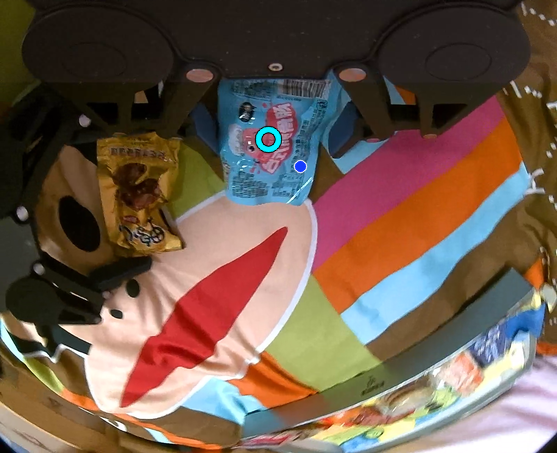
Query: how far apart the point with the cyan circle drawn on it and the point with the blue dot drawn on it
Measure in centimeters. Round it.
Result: 3
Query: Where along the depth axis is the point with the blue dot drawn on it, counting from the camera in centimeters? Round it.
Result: 15
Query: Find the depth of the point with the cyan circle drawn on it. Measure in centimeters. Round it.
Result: 13
